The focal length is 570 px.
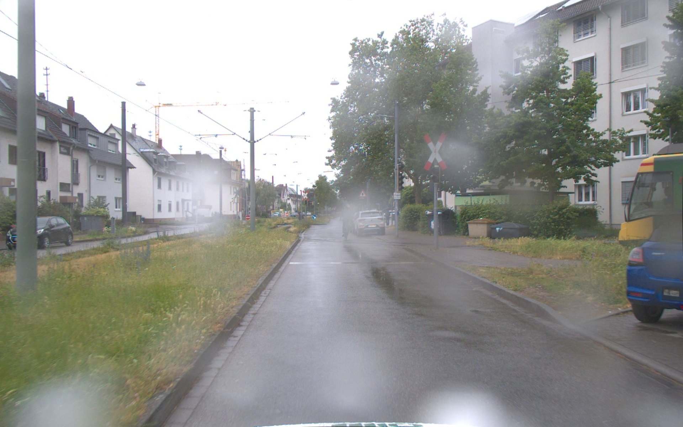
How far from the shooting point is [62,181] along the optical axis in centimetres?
4490

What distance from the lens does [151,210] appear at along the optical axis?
7008cm

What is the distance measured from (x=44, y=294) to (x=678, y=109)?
22.4 m

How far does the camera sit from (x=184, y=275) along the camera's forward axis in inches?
407

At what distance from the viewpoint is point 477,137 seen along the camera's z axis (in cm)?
3645

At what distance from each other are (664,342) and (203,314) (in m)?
5.33

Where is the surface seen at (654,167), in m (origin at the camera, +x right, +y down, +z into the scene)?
(9.33, -1.25, 17.44)

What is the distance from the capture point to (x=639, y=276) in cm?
737

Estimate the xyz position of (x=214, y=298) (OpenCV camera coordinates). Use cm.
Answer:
(-187, 119, 810)

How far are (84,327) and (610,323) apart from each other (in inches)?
258

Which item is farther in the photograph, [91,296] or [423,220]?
[423,220]

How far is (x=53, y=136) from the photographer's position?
4440 centimetres

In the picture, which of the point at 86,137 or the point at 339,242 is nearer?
the point at 339,242

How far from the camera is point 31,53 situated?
8.74m

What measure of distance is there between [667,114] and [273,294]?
1869 centimetres

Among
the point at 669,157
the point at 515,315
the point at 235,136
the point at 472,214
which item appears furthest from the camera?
the point at 235,136

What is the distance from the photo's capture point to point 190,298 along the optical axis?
7618mm

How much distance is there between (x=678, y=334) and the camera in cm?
693

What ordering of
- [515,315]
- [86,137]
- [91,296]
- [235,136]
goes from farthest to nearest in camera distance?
[86,137]
[235,136]
[515,315]
[91,296]

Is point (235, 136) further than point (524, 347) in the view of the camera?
Yes

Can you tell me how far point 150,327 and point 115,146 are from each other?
5853 centimetres

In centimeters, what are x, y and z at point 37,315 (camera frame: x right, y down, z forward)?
(-388, 126, 719)

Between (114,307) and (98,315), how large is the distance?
0.77 metres
